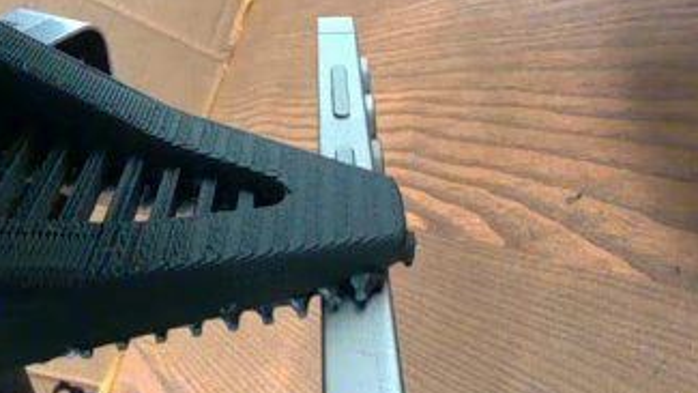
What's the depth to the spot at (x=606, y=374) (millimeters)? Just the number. 243
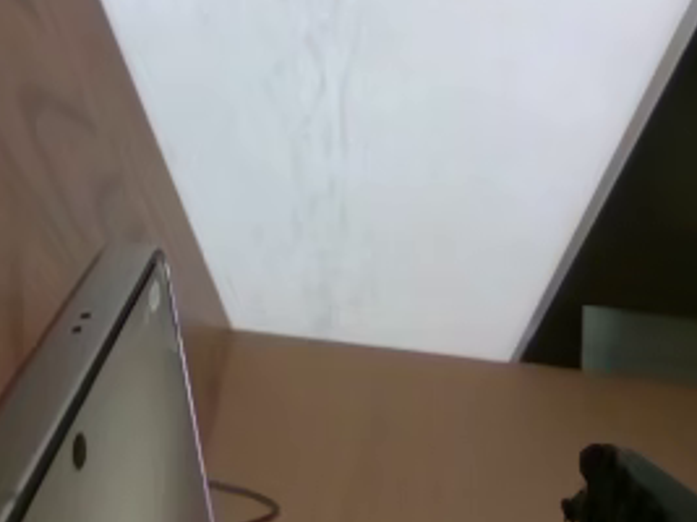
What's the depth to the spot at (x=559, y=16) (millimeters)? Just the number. 499
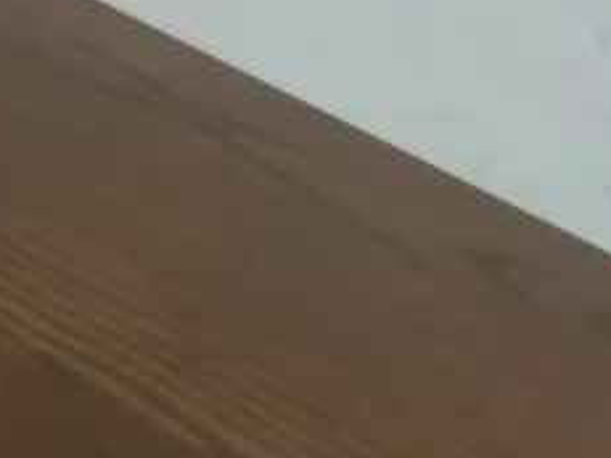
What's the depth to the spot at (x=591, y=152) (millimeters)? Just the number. 586
